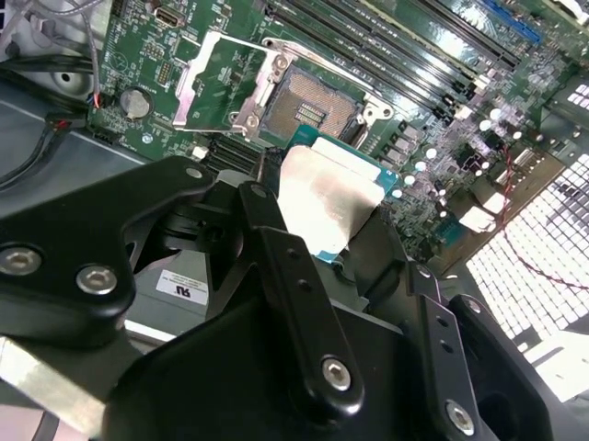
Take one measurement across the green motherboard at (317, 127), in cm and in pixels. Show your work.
Physical span ≈ 33.1 cm
Endpoints: (90, 127), (537, 127)
Span in the image = 537 - 90 = 447 px
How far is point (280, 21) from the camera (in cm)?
22.6
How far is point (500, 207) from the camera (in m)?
0.273
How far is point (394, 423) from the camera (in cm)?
6.9
